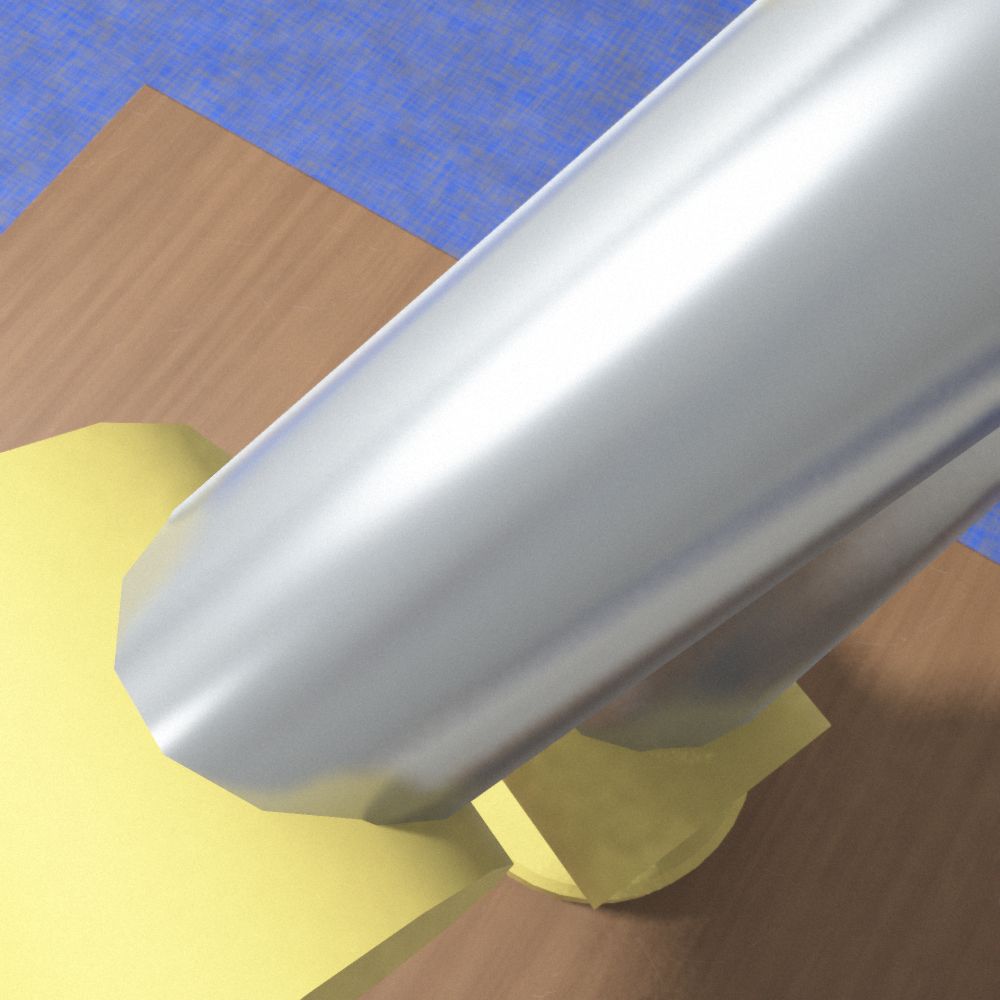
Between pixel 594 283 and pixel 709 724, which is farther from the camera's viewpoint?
pixel 709 724

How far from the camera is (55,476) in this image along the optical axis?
0.20 m

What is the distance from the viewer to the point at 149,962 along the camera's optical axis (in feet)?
0.55

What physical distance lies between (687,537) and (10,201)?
4.406ft

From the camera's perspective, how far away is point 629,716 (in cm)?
32.4

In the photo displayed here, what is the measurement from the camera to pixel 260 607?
0.575 feet

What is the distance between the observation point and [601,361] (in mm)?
158

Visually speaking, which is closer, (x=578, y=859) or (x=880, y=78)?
(x=880, y=78)

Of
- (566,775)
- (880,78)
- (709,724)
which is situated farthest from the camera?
(566,775)

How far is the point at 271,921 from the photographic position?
171 mm

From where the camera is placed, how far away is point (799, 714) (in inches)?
13.87

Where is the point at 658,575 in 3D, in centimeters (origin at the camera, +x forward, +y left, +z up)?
(16.7, -2.2, -1.1)

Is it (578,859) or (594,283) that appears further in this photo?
(578,859)

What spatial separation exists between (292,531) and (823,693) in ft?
1.23

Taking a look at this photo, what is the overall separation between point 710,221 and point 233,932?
0.12 metres

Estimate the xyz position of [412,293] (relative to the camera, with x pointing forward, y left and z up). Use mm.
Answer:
(575, 42, 100)

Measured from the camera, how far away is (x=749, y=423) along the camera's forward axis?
0.15 meters

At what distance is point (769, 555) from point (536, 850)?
0.30 metres

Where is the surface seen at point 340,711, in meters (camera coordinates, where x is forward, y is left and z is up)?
(0.174, 0.023, -0.031)

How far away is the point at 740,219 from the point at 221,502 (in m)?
0.09

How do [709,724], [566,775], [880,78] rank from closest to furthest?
[880,78] → [709,724] → [566,775]

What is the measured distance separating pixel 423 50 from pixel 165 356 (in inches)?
38.00

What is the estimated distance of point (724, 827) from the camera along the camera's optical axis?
44.9cm
